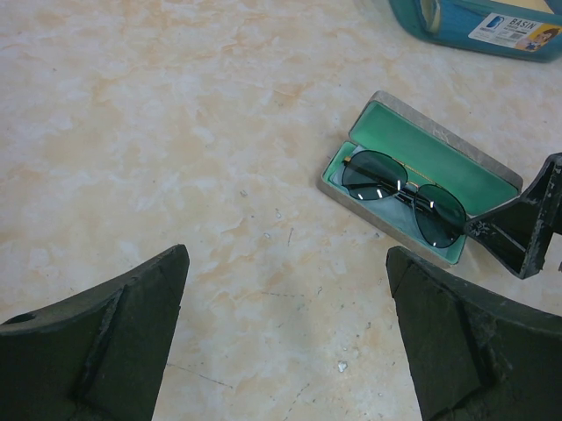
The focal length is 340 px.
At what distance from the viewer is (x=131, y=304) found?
97 mm

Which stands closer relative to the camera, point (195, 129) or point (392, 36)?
point (195, 129)

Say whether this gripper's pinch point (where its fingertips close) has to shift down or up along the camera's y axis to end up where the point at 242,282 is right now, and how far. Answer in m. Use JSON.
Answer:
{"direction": "down", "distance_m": 0.043}

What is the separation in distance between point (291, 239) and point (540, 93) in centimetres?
47.1

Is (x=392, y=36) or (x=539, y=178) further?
(x=392, y=36)

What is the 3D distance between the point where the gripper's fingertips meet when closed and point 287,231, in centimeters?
17.5

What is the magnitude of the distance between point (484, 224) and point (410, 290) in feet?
0.76

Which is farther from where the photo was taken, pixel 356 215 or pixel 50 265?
pixel 356 215

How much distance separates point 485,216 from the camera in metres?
0.30

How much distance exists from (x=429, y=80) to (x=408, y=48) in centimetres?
5.9

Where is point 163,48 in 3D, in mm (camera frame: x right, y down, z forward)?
(-136, -182, 381)

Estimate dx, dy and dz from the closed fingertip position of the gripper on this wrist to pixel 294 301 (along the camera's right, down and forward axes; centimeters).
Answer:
(0.7, 6.0, 15.0)

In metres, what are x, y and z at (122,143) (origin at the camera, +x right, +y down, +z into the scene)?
(-0.154, -0.064, 0.323)

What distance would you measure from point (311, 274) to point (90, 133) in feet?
0.80

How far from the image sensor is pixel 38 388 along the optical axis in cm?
6.3

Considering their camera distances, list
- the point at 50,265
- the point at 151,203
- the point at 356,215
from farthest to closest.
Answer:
the point at 356,215 > the point at 151,203 > the point at 50,265

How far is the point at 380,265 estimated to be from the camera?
332 mm

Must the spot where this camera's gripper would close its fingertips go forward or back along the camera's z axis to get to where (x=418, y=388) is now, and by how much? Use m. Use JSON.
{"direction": "back", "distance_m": 0.034}

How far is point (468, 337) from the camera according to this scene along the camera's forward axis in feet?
0.27

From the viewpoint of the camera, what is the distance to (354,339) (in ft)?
0.97

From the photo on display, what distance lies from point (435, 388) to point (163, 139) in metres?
0.31

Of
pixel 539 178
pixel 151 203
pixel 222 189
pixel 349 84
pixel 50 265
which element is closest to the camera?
pixel 539 178

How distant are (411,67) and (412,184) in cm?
21.2

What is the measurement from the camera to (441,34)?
1.585ft

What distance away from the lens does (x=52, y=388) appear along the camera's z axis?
0.217ft

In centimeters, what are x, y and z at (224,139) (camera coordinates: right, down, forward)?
(-6.2, -7.4, 35.0)

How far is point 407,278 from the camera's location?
0.12 meters
